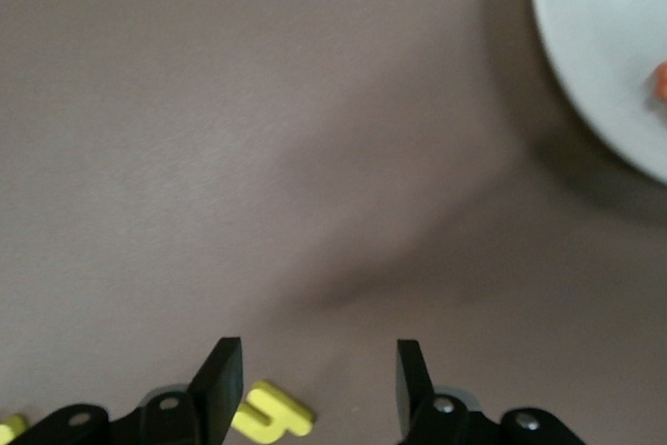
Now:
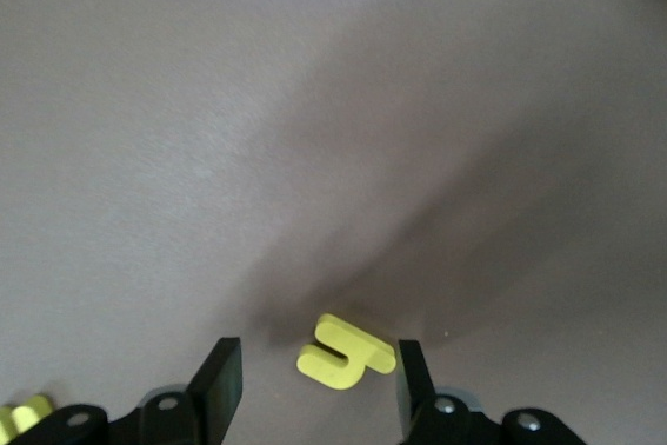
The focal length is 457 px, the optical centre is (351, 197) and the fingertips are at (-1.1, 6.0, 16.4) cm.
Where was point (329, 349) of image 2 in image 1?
[258, 410]
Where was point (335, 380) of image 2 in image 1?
[260, 436]
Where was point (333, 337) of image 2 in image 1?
[262, 400]
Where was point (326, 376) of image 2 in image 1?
[253, 431]
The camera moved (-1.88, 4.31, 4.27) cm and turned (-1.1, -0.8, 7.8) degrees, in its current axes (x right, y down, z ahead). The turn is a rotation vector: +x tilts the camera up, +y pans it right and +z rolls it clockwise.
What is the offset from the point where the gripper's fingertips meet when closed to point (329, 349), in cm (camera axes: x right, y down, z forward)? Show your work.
Match in image 1: (258, 410)
Lens distortion: small
Without the rotation = (258, 410) rotated by (1.1, 0.8, -7.8) degrees = (294, 409)
Parallax in y = 409 - 349 = 60 px
Pixels from centre = 409 - 197 = 212 px
Depth = (focal length × move down - pixels from centre × move ahead) / parallax = (457 × 4.31 - 212 × 4.27) / 60 = (1969.67 - 905.24) / 60 = 1064.43 / 60 = 17.7 cm
Right of the camera = (x - centre x) × depth / focal length = (329 - 351) × 17.7 / 457 = -0.9 cm
Down from the camera = (y - centre y) × depth / focal length = (349 - 197) × 17.7 / 457 = 5.9 cm
From the fingertips = (right, down, depth) - fingertips = (-0.9, 5.9, 17.7) - (-1.1, 6.0, 16.4) = (0.2, -0.1, 1.3) cm
If I closed now, would that point be between the fingertips? maybe
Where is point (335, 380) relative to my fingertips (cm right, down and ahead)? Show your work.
Match in image 1: (260, 436)
Lens distortion: small
Without the rotation = (260, 436) rotated by (1.1, 0.8, -7.8) degrees = (300, 434)
Parallax in y = 434 - 380 = 54 px
Pixels from centre = 434 - 197 = 237 px
Depth = (focal length × move down - pixels from centre × move ahead) / parallax = (457 × 4.31 - 237 × 4.27) / 54 = (1969.67 - 1011.99) / 54 = 957.68 / 54 = 17.7 cm
Right of the camera = (x - centre x) × depth / focal length = (335 - 351) × 17.7 / 457 = -0.6 cm
Down from the camera = (y - centre y) × depth / focal length = (380 - 197) × 17.7 / 457 = 7.1 cm
From the fingertips = (right, down, depth) - fingertips = (-0.6, 7.1, 17.7) - (-1.1, 6.0, 16.4) = (0.5, 1.1, 1.3) cm
If I closed now, would that point be between the fingertips? maybe
